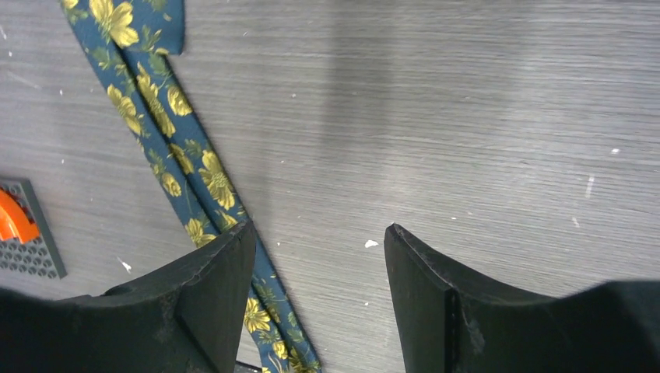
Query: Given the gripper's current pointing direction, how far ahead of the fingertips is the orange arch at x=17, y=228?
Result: 11.5 cm
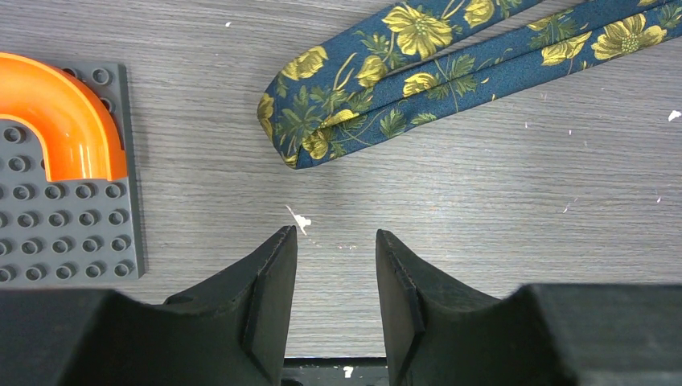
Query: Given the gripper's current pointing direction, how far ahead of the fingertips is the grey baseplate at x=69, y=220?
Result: 3.5 cm
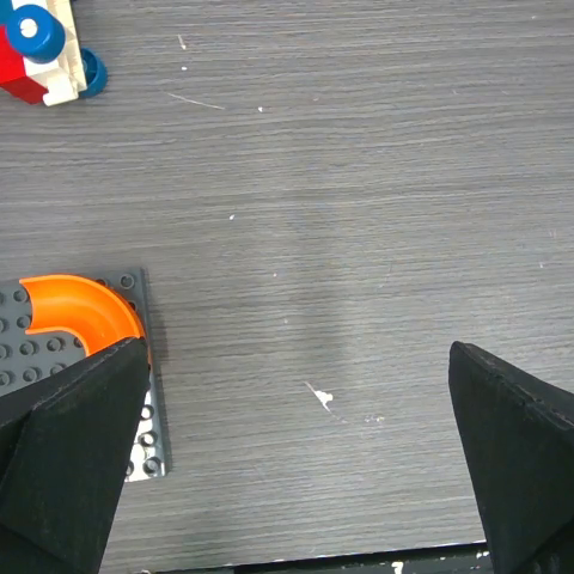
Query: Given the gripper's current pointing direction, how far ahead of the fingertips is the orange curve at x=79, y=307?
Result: 10.0 cm
